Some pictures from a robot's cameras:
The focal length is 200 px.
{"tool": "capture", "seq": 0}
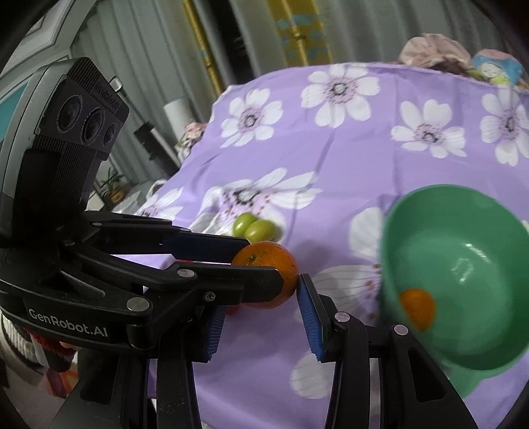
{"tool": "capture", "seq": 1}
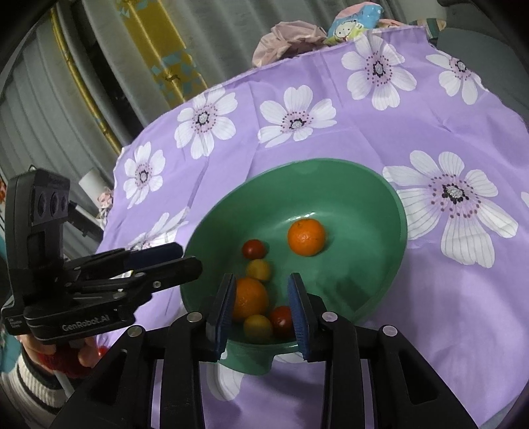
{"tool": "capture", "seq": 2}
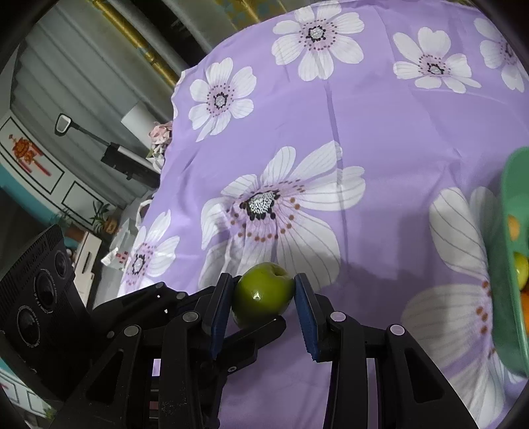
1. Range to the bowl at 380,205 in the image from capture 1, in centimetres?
14.8
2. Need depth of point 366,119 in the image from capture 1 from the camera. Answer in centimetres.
39.0
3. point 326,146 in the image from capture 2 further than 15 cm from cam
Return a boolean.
True
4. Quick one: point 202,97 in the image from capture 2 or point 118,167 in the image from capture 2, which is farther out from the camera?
point 118,167 in the image from capture 2
